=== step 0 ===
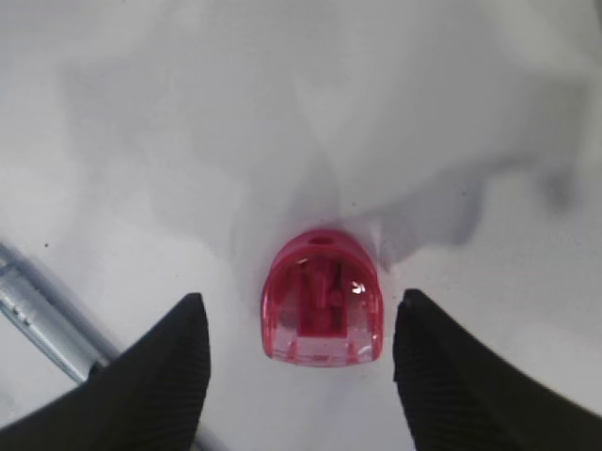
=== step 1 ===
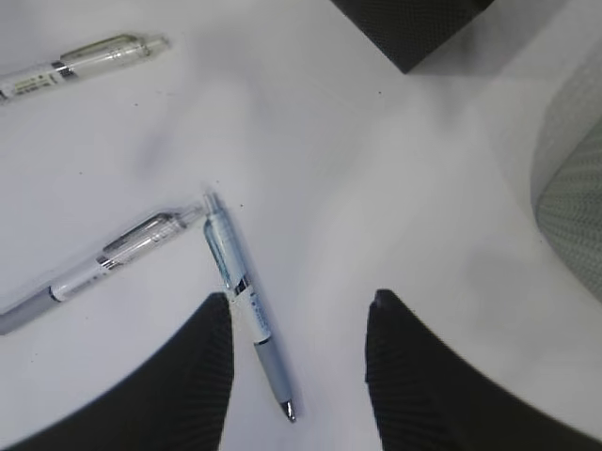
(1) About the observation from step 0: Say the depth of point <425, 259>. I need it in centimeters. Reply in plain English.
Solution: Roughly 14.6 centimetres.
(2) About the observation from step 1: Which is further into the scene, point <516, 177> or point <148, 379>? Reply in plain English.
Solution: It's point <516, 177>.
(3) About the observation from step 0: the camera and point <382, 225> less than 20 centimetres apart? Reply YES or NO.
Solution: YES.
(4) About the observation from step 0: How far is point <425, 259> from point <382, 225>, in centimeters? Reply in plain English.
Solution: Roughly 1.8 centimetres.
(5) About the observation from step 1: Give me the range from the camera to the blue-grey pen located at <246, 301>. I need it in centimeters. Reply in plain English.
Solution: It's roughly 27.5 centimetres from the lens.
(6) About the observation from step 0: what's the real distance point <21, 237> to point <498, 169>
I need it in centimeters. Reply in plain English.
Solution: Best guess: 15.3 centimetres.
